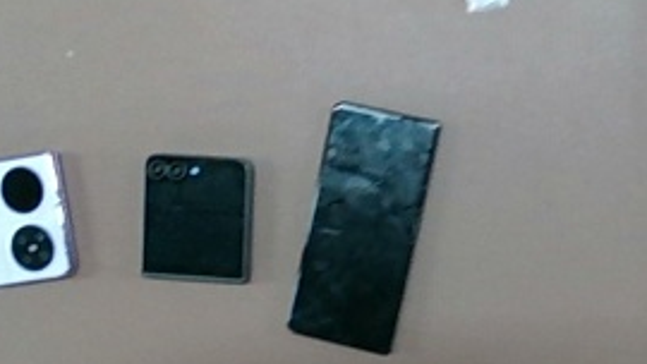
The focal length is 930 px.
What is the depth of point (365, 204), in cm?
61.0
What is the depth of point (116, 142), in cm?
63.2
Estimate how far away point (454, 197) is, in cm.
60.9
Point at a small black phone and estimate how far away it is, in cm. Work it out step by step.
Location: (379, 152)
Opposite edges: (339, 342), (387, 110)
Size in the image = √((387 - 339)² + (342 - 110)²) = 237 px
Real size ≈ 15.7 cm
Distance from the camera = focal length × real size / size in the image = 930 × 15.7 / 237 = 61.6 cm
